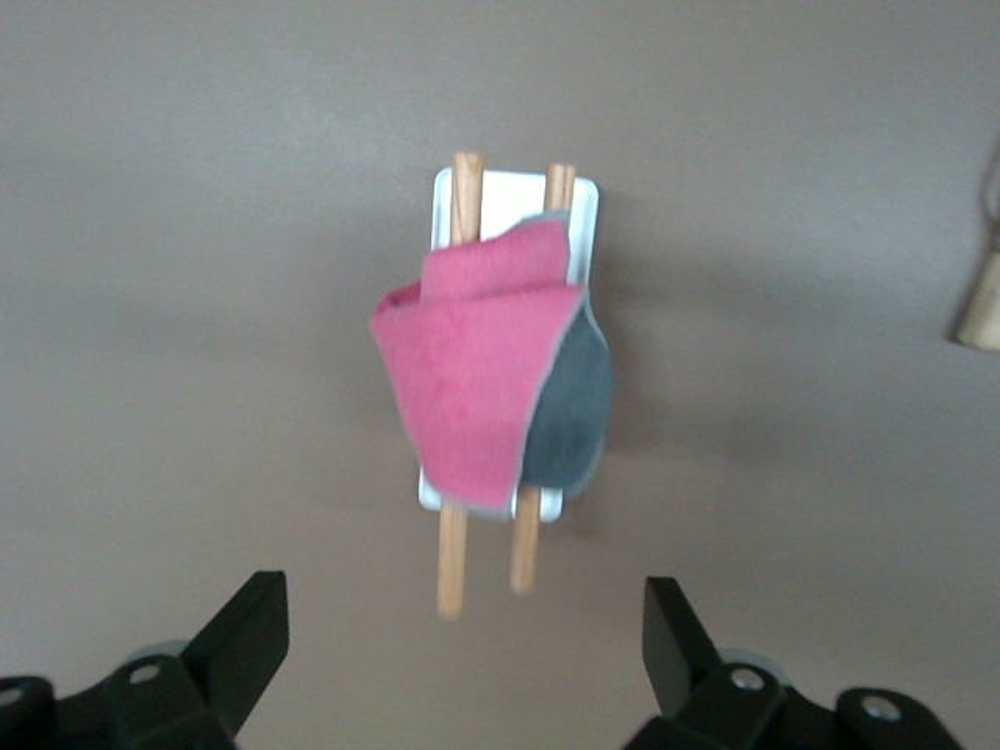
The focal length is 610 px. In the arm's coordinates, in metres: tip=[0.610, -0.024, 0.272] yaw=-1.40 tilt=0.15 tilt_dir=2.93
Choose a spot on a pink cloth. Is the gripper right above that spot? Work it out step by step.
Pink cloth: at (471, 335)
Where the gripper would land: (500, 441)
Offset right in the image ≈ -0.012 m
Offset up in the image ≈ 0.054 m
Image right, in the arm's axes = (cos(yaw), sin(yaw)) = (cos(-1.40), sin(-1.40)) = (0.170, -0.985)
Image up, in the arm's axes = (-sin(yaw), cos(yaw)) = (0.985, 0.170)
Move = offset right × image right + offset up × image up = -0.012 × (0.170, -0.985) + 0.054 × (0.985, 0.170) = (0.051, 0.021) m
Target = tip + move = (0.610, -0.024) + (0.051, 0.021) = (0.661, -0.003) m
Length of the move = √(0.051² + 0.021²) = 0.055 m
Lined up (within 0.02 m)? 0.055 ≥ 0.02, so no
